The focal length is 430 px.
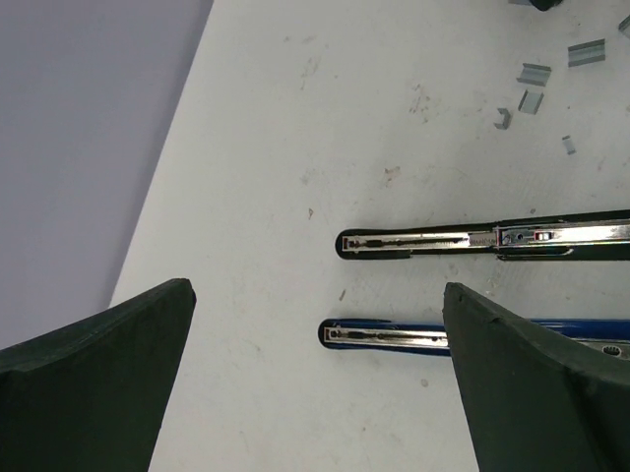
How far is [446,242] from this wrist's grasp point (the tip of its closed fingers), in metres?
0.210

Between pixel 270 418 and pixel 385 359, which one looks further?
pixel 270 418

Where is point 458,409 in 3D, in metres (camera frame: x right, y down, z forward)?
(0.117, 0.142, 0.340)

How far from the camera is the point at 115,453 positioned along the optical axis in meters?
0.099

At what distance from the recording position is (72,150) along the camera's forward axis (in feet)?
1.726

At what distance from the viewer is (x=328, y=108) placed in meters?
0.444

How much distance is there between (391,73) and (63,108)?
375 millimetres

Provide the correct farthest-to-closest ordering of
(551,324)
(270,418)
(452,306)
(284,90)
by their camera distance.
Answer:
(284,90), (270,418), (551,324), (452,306)

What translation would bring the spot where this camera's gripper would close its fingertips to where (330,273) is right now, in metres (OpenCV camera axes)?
(0.015, 0.019, 0.275)

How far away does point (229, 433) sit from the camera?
485mm

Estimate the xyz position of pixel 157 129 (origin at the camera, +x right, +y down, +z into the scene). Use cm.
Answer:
(-21.8, -14.8, 59.8)

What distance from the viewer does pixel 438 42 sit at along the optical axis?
14.90 inches

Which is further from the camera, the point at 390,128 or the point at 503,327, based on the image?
the point at 390,128

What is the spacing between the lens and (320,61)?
0.457m

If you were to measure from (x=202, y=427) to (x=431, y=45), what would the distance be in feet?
1.594

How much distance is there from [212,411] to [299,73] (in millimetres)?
402

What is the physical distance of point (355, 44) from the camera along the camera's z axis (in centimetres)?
43.1

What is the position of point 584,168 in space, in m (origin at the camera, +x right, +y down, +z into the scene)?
(0.198, -0.049, 0.303)

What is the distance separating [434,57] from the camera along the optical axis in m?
0.380

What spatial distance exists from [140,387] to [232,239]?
0.402 m

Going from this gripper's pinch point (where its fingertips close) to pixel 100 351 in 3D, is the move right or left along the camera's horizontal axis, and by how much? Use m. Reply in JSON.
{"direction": "left", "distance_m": 0.047}

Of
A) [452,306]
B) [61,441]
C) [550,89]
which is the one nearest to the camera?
[61,441]

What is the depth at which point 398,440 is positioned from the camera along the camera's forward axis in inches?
14.47

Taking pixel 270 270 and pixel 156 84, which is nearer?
pixel 270 270

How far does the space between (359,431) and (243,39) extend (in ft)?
1.526

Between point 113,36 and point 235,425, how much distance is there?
1.548 ft

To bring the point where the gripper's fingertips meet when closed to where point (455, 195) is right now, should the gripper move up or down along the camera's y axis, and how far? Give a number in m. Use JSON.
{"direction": "up", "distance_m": 0.053}
